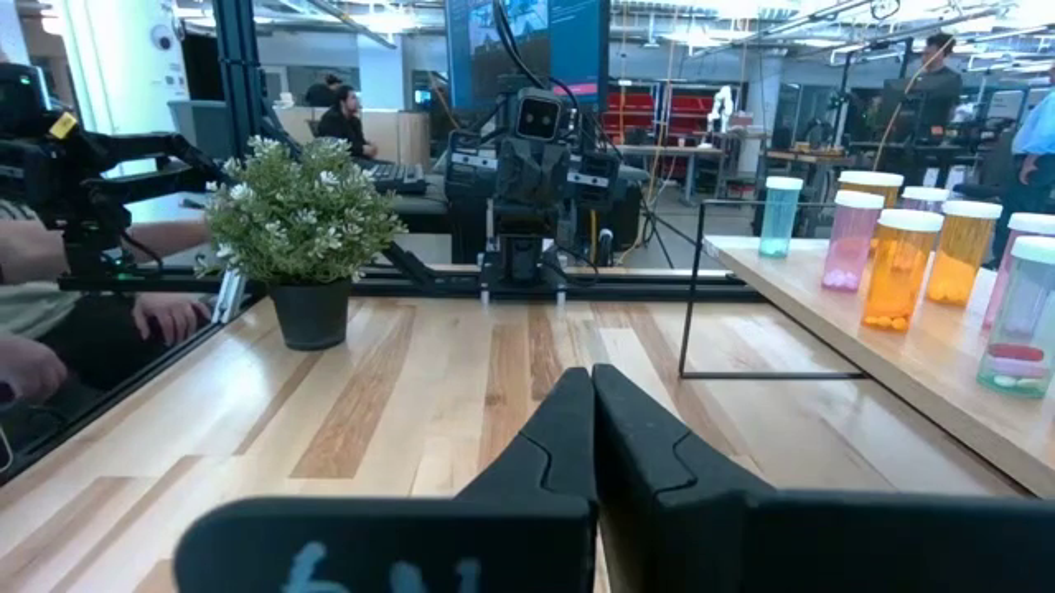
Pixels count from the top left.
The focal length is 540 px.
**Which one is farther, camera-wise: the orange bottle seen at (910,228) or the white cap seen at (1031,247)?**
The orange bottle.

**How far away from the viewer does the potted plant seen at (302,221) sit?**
50.0 cm.

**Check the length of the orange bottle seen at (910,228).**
6.2 cm.

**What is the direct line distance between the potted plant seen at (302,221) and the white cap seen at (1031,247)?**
50.9 cm.

